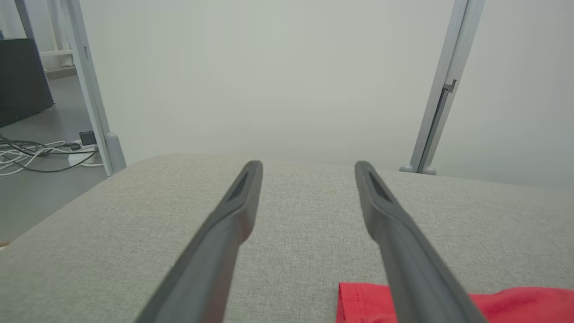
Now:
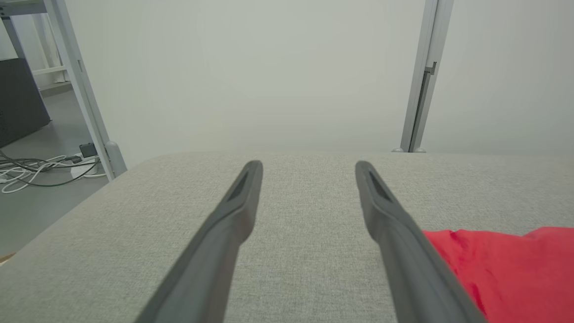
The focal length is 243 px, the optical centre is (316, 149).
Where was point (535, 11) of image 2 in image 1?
[563, 36]
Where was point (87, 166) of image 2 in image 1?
[86, 154]
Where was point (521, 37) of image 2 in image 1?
[546, 62]
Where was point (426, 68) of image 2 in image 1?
[445, 85]
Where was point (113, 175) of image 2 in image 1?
[111, 167]
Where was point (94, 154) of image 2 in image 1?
[94, 143]
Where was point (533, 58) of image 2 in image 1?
[556, 84]
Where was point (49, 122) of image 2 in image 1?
[52, 105]
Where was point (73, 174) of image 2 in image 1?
[70, 162]
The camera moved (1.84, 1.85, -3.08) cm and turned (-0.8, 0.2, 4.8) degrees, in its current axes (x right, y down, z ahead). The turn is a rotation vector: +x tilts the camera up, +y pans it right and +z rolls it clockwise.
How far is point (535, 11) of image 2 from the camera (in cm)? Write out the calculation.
Match in image 1: (563, 36)
Lens distortion: too large to triangulate
Depth by eye ≈ 60.5 cm
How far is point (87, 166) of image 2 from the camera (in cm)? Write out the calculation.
Match in image 1: (86, 154)
Lens distortion: too large to triangulate
Depth by eye ≈ 114.4 cm
